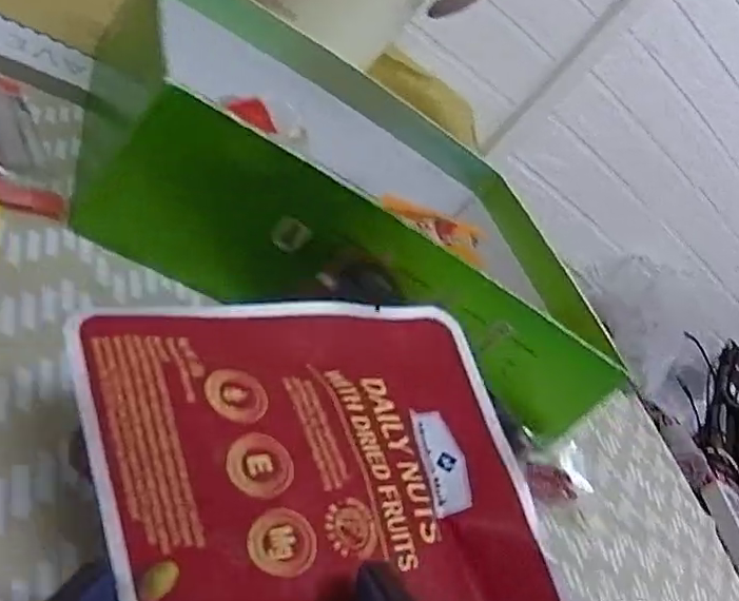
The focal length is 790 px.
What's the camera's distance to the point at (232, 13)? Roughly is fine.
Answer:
44 centimeters
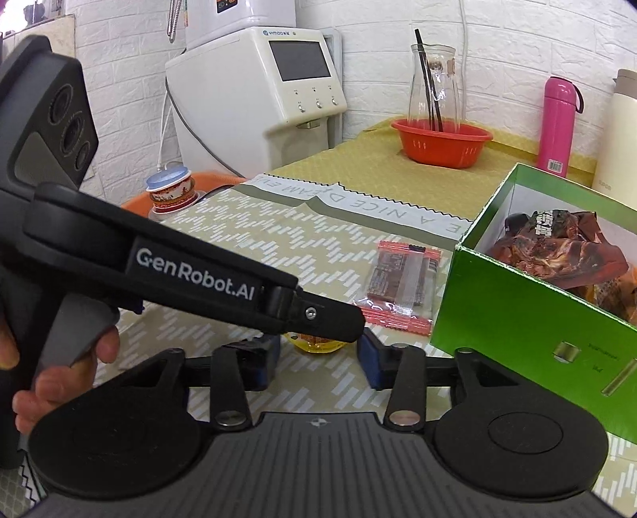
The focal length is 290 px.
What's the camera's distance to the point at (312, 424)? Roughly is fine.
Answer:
5 centimeters
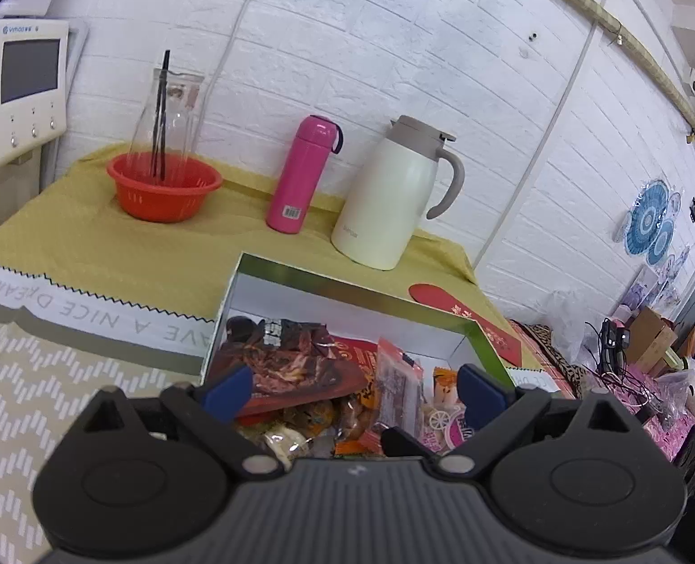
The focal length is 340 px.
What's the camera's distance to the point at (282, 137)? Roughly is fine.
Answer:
54 centimeters
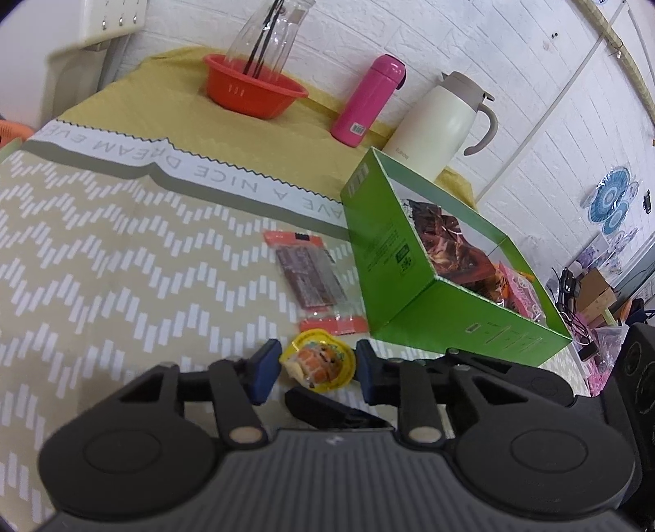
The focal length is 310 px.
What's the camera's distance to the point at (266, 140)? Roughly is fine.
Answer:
37 centimeters
